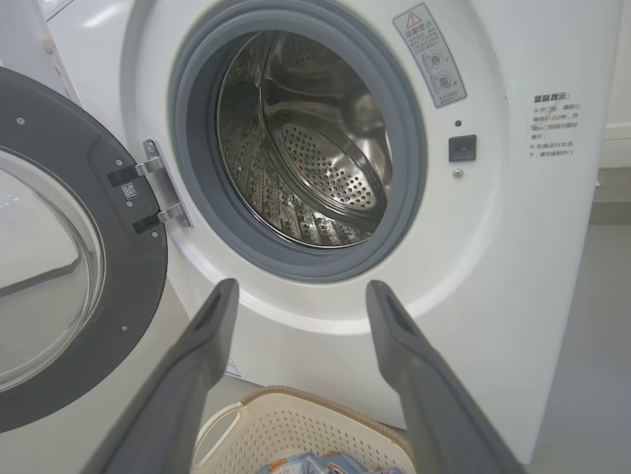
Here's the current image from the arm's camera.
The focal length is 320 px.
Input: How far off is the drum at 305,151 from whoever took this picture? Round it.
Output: approx. 71 cm
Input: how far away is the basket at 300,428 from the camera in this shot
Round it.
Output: approx. 50 cm
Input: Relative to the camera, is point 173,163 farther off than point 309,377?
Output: no
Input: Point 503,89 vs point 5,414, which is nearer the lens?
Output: point 503,89
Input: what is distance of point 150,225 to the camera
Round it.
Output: approx. 45 cm
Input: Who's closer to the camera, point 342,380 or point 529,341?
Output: point 529,341
